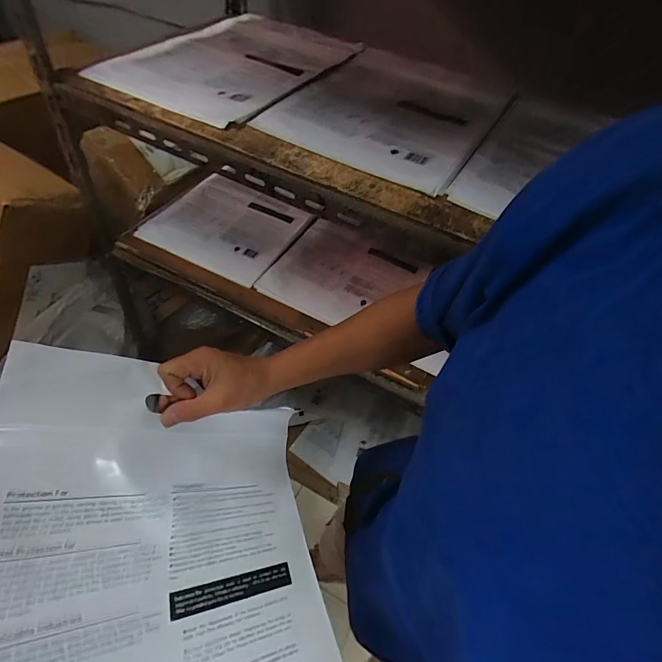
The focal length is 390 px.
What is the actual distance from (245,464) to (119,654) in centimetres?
18.9

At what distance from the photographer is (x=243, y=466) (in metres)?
0.446

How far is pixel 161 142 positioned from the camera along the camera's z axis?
0.607m

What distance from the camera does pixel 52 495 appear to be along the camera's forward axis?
1.017 ft

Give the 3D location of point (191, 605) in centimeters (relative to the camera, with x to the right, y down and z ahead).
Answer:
(-12.3, 24.2, 34.5)

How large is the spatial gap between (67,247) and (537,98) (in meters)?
1.022

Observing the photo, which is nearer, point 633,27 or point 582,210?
point 582,210

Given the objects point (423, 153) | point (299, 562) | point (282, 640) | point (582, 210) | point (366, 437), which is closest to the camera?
point (582, 210)

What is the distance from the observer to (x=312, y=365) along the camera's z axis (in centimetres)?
43.1

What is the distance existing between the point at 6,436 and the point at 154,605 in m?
0.182

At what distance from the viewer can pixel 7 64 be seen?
1086mm

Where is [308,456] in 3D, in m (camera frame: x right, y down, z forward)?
(-0.077, 0.422, 1.317)

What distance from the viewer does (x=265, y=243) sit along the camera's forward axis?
2.960ft

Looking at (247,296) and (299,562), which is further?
(247,296)

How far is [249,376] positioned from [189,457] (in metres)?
0.102

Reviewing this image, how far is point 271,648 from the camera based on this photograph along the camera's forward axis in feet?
1.174

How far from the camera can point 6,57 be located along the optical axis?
3.615 ft

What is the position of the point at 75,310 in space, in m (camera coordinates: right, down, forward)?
(-0.614, -0.050, 0.938)

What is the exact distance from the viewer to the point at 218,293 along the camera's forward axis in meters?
0.805

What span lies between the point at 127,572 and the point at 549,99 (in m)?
0.996

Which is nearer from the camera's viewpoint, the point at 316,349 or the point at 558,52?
the point at 316,349

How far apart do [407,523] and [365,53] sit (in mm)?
890

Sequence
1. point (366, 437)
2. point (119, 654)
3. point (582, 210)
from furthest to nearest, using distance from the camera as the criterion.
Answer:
point (366, 437), point (119, 654), point (582, 210)
